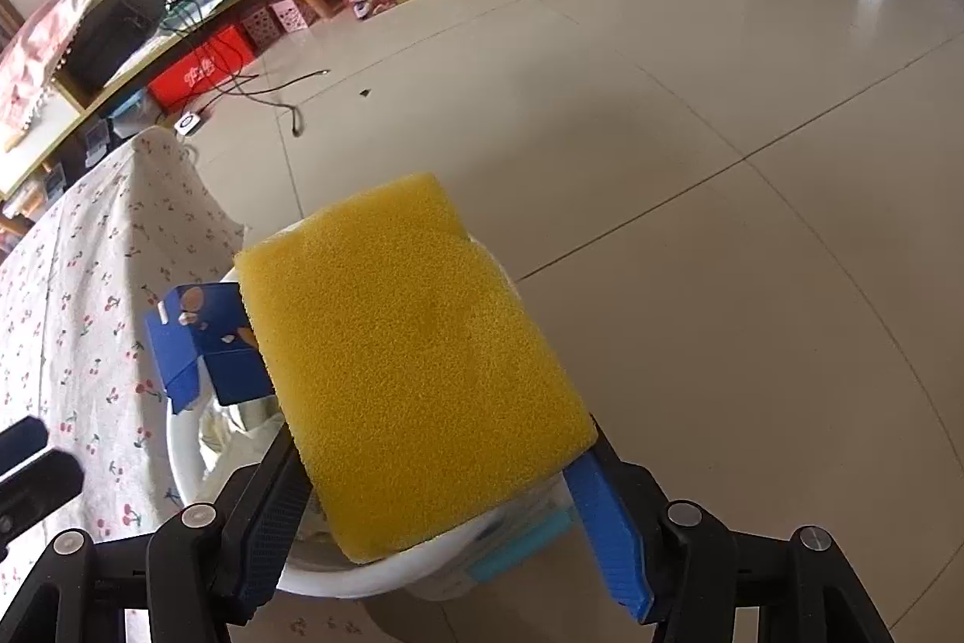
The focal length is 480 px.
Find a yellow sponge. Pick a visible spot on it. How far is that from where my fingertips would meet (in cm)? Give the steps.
Where the fingertips would meet: pixel (443, 431), depth ≈ 12.9 cm
Yellow sponge: pixel (426, 399), depth ≈ 9.8 cm
Ahead = object depth − fingertip depth = 9.8 − 12.9 = -3.1 cm
Right of the fingertips ≈ -0.4 cm
Down from the fingertips ≈ -1.6 cm
Distance = √(ahead² + right² + down²) = √((-3.1)² + (-0.4)² + (-1.6)²) = 3.5 cm
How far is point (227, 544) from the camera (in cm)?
6.8
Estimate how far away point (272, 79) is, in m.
0.96
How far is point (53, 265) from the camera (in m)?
0.32
